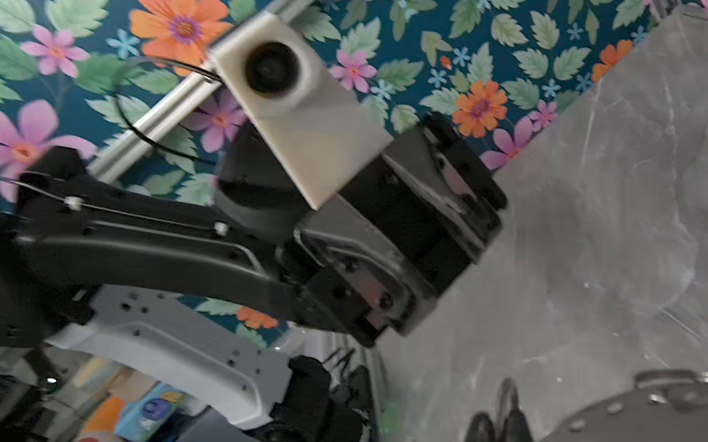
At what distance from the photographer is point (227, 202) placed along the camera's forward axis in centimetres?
30.0

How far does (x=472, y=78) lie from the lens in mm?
739

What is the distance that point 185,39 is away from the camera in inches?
27.40

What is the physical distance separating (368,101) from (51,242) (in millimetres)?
477

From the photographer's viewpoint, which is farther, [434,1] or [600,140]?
[434,1]

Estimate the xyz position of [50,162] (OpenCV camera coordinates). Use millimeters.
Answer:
(-207, -43, 407)

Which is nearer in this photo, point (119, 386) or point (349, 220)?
point (349, 220)

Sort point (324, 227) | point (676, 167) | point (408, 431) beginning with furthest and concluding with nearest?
point (408, 431), point (676, 167), point (324, 227)

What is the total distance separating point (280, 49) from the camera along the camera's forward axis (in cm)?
20.6

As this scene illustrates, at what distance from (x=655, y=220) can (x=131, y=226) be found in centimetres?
49.0

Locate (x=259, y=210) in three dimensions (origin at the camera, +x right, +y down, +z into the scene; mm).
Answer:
(-51, -7, 295)

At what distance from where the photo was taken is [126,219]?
0.371 meters

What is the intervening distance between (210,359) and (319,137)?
0.347 metres

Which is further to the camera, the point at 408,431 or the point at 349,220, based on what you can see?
the point at 408,431

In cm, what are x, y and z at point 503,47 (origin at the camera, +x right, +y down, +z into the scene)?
(25.0, -28.0, 71.5)

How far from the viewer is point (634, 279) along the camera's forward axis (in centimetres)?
43.2

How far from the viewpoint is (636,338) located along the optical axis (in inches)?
15.68

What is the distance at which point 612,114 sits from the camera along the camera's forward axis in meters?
0.597

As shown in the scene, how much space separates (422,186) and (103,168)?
2.184 feet

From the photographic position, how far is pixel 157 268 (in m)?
0.363

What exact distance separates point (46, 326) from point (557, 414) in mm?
426

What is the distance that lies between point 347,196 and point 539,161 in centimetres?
54.0

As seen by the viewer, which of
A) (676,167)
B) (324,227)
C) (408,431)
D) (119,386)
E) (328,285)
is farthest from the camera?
(119,386)
